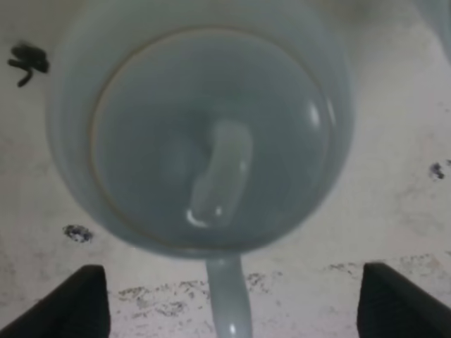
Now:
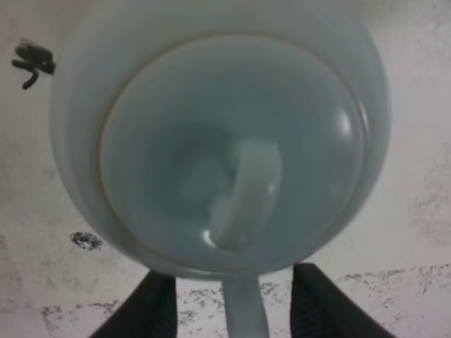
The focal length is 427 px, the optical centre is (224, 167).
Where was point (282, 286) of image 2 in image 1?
[269, 277]
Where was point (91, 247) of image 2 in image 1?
[83, 239]
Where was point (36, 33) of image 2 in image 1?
[31, 34]
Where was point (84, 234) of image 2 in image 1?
[76, 227]
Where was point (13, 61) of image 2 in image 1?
[9, 61]
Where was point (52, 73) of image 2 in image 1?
[46, 71]
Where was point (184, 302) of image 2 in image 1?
[174, 293]
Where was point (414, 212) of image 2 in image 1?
[391, 204]
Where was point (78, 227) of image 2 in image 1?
[70, 220]
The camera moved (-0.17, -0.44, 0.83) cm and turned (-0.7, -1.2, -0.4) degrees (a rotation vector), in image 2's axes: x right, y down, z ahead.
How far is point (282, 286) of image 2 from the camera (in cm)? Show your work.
Match in image 1: (269, 277)
Lens distortion: small
With the camera's turn undone = (269, 277) rotated by (0.7, 1.2, 0.4) degrees = (277, 272)
Shift in y = 272 − 286 = -14 px
Pixels from centre = 272 − 167 = 105 px
Depth = (focal length × move down − pixels from centre × move ahead) / shift = (427 × (-0.44) − 105 × 0.83) / (-14) = (-187.88 − 87.15) / (-14) = -275.03 / (-14) = 19.6 cm
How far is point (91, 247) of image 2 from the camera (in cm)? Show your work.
Match in image 1: (83, 239)
Lens distortion: small
With the camera's turn undone = (83, 239) rotated by (0.7, 1.2, 0.4) degrees = (93, 232)
Shift in y = 232 − 247 = -15 px
Pixels from centre = 232 − 167 = 65 px
Depth = (focal length × move down − pixels from centre × move ahead) / shift = (427 × (-0.44) − 65 × 0.83) / (-15) = (-187.88 − 53.95) / (-15) = -241.83 / (-15) = 16.1 cm
